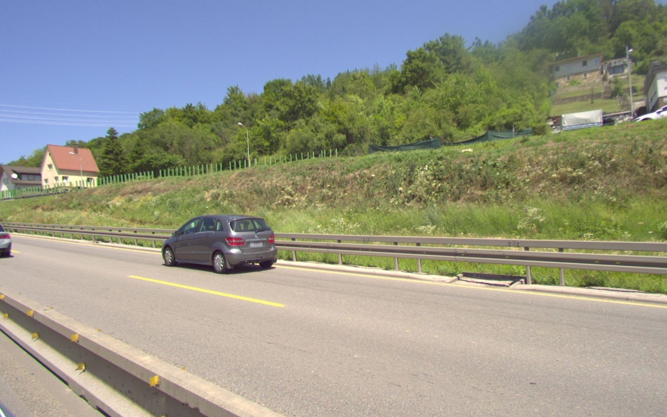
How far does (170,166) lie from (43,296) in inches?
2246

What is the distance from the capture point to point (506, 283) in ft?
30.1

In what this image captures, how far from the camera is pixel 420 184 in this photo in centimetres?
2599

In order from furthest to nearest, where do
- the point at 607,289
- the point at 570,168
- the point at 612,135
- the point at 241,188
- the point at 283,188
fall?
the point at 241,188 > the point at 283,188 > the point at 612,135 > the point at 570,168 > the point at 607,289

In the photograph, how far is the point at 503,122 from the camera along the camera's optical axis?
4768 cm

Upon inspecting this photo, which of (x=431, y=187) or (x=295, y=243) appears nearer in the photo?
(x=295, y=243)

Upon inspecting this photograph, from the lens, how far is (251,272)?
33.2 feet

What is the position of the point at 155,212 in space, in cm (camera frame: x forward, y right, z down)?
(3857, -1669, 40)

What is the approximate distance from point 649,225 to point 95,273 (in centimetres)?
2010

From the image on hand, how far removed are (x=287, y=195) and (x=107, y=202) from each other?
24993mm

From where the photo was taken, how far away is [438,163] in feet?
90.9

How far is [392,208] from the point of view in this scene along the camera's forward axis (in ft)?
83.1

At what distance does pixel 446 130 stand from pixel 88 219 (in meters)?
40.4

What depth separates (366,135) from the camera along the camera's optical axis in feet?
182

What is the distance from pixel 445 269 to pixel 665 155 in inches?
709

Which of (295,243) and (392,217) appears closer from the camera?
(295,243)

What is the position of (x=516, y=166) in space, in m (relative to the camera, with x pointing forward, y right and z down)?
(24.38, 10.76, -2.43)

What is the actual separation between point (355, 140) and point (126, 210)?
27.1 metres

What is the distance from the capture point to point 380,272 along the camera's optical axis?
1036 cm

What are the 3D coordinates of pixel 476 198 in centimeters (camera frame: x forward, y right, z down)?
(2341, 809, -54)

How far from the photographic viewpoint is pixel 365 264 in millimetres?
12731

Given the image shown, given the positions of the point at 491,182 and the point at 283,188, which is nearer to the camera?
the point at 491,182

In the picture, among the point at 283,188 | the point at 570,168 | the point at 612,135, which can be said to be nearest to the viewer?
the point at 570,168
